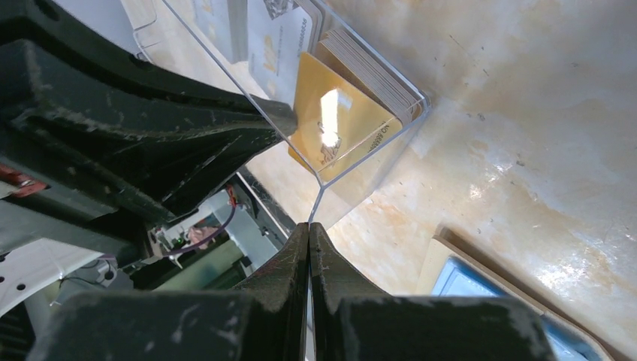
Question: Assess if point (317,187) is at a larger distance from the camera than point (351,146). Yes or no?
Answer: Yes.

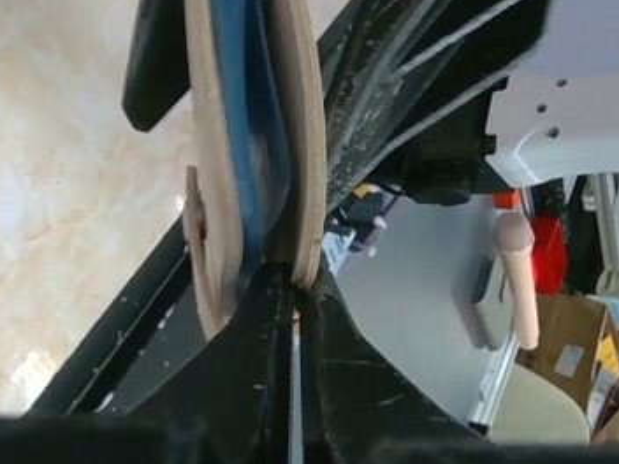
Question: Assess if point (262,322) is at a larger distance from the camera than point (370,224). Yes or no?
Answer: No.

